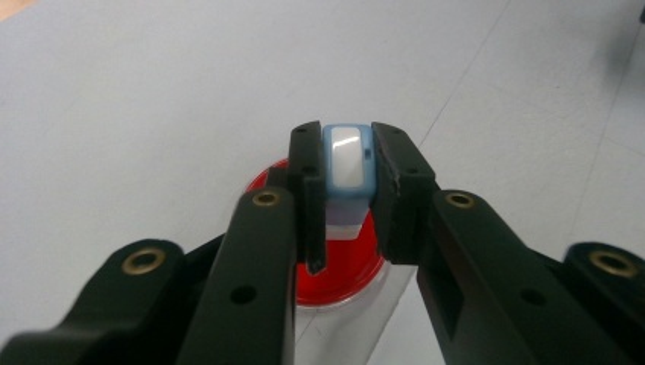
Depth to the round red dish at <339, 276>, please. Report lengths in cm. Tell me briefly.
Somewhere near 14.9 cm.

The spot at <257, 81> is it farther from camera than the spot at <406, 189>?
yes

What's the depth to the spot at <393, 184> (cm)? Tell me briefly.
8.7 cm.

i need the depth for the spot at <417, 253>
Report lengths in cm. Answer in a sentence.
Its depth is about 9.1 cm.

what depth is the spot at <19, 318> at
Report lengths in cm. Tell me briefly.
Close to 14.9 cm.

